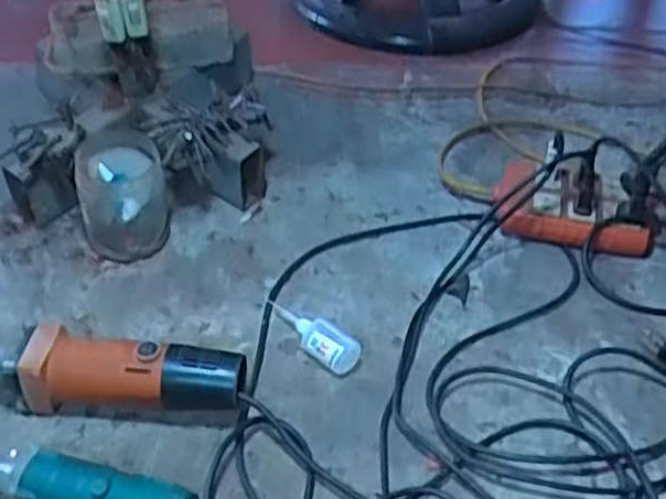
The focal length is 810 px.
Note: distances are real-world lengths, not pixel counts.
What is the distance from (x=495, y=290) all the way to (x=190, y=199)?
0.38m

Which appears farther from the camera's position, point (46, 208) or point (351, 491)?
point (46, 208)

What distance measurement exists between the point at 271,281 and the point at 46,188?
0.919ft

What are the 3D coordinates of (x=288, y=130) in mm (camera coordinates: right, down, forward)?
(-59, -158, 1072)

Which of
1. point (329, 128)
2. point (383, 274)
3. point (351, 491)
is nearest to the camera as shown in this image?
point (351, 491)

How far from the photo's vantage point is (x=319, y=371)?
79.7 centimetres

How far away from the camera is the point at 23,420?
748 mm

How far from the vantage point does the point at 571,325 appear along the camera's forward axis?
83.9cm

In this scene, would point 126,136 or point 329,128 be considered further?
point 329,128

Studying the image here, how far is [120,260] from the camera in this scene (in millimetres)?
923

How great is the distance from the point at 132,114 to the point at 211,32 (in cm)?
15.1

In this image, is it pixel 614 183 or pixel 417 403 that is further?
pixel 614 183

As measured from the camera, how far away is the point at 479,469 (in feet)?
2.31

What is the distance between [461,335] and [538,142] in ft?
1.16

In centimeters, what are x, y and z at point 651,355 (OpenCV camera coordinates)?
(31.0, 10.3, 79.2)

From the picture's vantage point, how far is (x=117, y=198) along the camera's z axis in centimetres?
91.3

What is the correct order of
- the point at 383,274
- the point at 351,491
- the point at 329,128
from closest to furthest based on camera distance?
the point at 351,491
the point at 383,274
the point at 329,128

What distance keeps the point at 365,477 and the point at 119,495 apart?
210 mm

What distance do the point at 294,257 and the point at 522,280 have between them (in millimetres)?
257

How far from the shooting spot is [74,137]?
904 mm

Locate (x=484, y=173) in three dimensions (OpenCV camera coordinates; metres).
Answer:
(0.189, -0.095, 1.014)

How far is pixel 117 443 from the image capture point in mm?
728

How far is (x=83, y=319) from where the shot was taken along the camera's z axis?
85.0cm
